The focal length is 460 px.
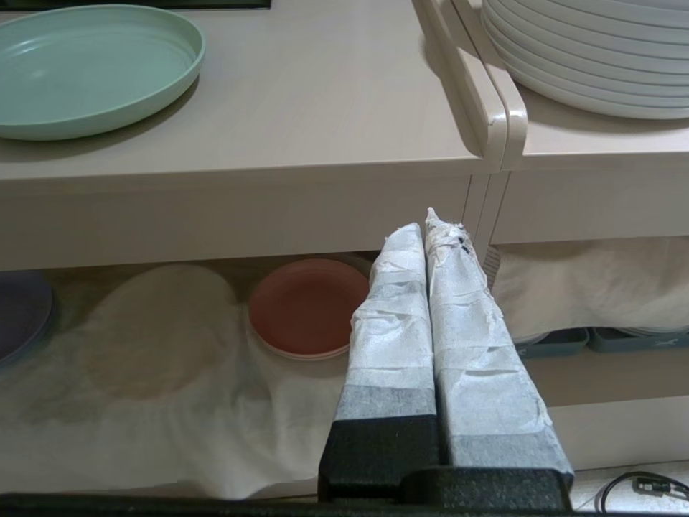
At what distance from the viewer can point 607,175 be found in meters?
0.328

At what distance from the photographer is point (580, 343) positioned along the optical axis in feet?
2.312

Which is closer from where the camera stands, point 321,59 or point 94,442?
point 321,59

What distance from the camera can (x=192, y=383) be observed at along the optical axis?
67.2 cm

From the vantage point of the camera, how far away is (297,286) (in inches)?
30.10

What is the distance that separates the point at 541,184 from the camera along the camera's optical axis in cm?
33.1

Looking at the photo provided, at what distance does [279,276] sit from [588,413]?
540mm

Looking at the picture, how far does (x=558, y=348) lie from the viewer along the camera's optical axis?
71.6 centimetres

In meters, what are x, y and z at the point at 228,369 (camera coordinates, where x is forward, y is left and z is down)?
(0.686, 0.166, 0.160)

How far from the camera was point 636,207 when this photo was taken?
35.5 cm

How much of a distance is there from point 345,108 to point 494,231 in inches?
6.14

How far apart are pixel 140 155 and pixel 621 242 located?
541 millimetres

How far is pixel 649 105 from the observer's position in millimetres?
318

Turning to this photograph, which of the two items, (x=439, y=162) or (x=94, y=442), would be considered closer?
(x=439, y=162)

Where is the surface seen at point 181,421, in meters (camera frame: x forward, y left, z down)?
(0.665, 0.224, 0.227)

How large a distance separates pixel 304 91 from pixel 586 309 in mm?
503

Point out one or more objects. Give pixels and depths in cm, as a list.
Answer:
- pink plate (306, 307): 74.0 cm
- white cloth (161, 423): 66.7 cm

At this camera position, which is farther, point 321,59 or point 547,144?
point 321,59
